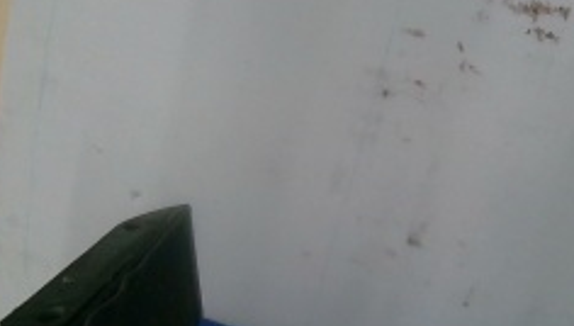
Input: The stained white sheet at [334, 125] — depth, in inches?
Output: approx. 10.6in
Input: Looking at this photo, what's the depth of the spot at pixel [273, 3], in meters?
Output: approx. 0.270m
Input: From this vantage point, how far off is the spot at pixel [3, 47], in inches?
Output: approx. 12.6in
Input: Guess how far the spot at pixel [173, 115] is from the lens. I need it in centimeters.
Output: approx. 29.4cm
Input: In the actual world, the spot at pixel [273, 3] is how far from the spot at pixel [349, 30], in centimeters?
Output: approx. 4.0cm
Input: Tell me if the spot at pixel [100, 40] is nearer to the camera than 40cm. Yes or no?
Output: yes
